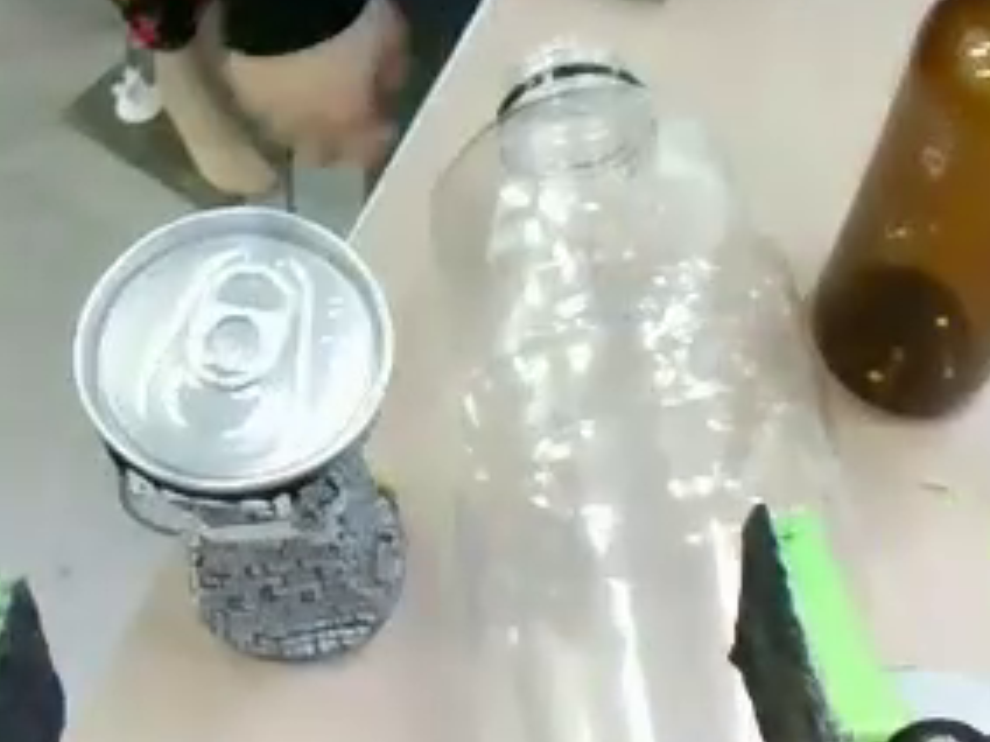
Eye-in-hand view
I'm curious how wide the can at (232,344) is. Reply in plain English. That'd be about 41 millimeters.
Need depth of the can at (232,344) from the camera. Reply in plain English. Depth: 203 millimeters.
